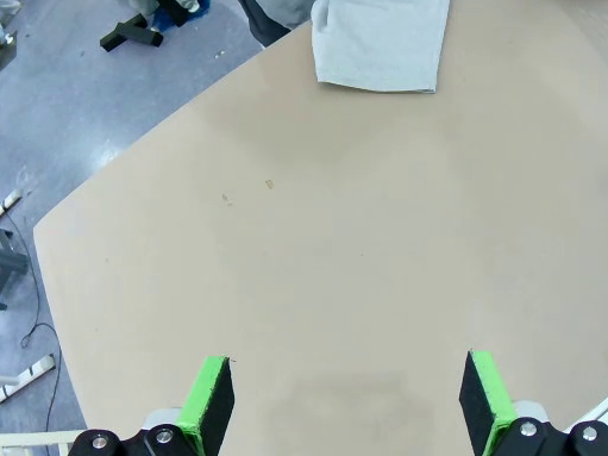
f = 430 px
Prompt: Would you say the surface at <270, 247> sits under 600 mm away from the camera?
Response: yes

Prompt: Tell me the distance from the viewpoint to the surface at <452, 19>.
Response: 484 mm

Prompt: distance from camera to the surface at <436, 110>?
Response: 459 mm

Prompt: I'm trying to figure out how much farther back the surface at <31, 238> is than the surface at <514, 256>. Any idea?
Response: 1352 mm

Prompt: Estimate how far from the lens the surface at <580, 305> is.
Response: 360 mm

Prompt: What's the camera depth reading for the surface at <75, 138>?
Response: 1824 mm

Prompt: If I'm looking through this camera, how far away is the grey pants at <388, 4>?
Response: 514 mm

